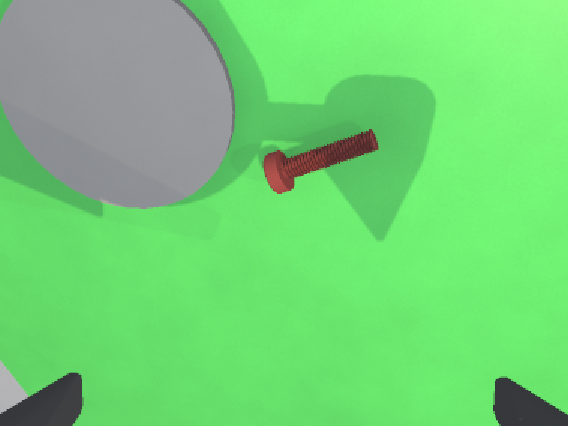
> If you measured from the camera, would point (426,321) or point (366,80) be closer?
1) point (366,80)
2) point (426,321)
1
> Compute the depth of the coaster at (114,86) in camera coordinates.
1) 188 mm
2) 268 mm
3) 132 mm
1
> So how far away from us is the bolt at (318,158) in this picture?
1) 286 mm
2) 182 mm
2
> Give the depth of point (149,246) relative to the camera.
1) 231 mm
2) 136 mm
1
